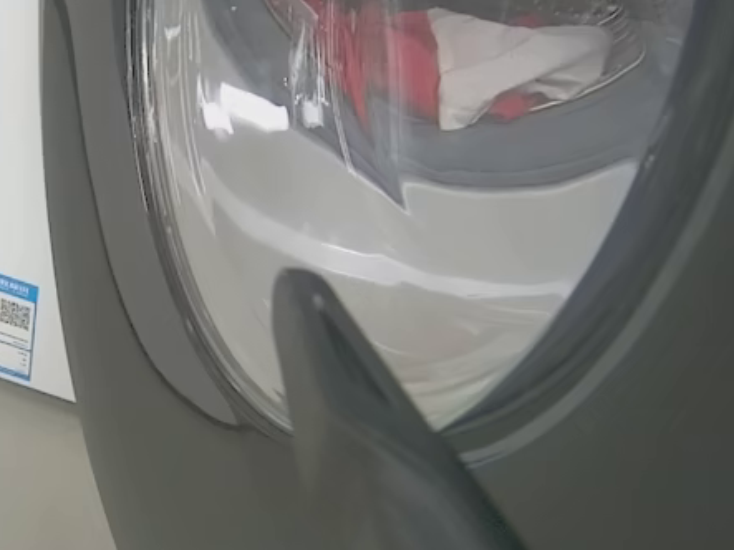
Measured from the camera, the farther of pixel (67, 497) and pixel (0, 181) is pixel (67, 497).
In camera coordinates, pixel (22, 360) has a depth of 0.65 m.
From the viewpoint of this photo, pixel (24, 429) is 0.66 m away.
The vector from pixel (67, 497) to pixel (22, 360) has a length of 0.12 m.
